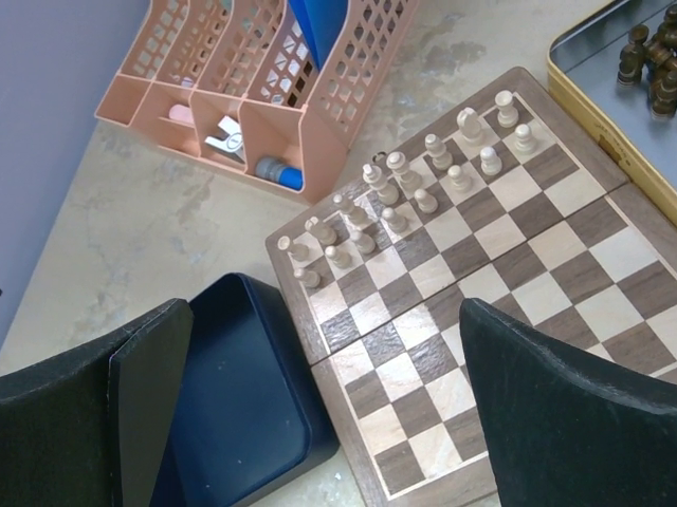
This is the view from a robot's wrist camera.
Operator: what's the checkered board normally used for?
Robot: playing chess
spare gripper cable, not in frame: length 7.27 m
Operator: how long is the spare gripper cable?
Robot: The spare gripper cable is 7.27 m long.
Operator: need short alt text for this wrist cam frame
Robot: Gripper over a partly set chessboard
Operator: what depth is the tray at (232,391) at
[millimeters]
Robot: 456 mm.
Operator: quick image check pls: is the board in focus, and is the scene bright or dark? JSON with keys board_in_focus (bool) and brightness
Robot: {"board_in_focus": true, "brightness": "bright"}
